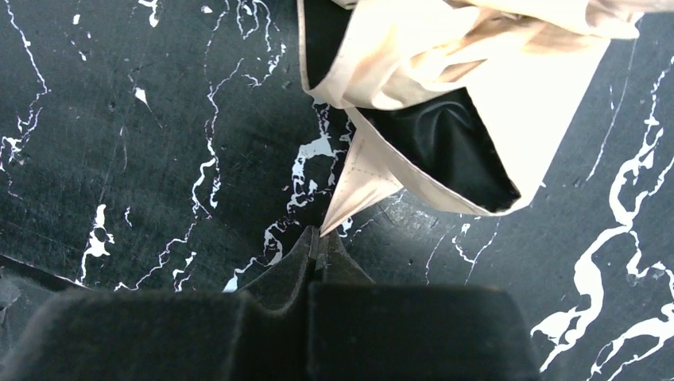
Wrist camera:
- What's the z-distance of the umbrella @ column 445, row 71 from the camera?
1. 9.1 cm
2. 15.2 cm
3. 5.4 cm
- 1.
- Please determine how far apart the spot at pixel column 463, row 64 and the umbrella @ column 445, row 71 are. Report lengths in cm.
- 0.6 cm
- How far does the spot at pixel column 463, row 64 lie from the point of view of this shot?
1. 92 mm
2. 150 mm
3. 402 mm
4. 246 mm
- 1.
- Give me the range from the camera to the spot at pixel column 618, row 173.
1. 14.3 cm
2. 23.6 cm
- 1.
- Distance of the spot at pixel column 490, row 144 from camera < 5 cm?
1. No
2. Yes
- 1.
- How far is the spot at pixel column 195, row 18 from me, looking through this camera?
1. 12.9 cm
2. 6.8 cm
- 1.
